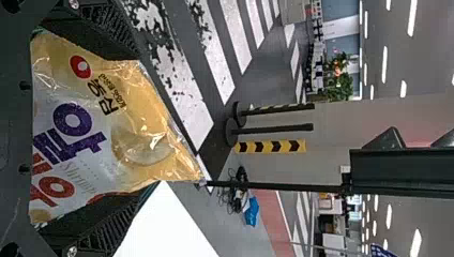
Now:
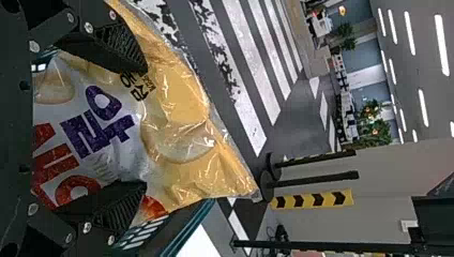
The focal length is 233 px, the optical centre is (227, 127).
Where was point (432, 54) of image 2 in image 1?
[403, 11]
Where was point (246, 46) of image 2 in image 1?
out of view
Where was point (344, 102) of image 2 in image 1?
[315, 52]
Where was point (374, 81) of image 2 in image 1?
[347, 33]
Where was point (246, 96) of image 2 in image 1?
[218, 44]
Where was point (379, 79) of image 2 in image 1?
[353, 31]
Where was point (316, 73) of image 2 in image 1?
[292, 20]
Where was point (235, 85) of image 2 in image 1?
[206, 29]
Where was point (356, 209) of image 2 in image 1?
[307, 156]
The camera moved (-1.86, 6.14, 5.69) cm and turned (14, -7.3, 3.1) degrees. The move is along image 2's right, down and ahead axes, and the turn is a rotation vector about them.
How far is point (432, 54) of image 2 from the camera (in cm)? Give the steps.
Same point in image 1: (403, 11)
Lens distortion: small
Corrected for the turn = (403, 11) rotated by (-14, 7.3, -3.1) degrees = (429, 57)
Parallax in x = 429 − 432 = -3 px, too small to triangulate
Depth by eye ≈ 528.1 cm
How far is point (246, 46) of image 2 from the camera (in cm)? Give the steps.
Same point in image 1: out of view, so can't triangulate
Depth by eye ≈ 291.2 cm
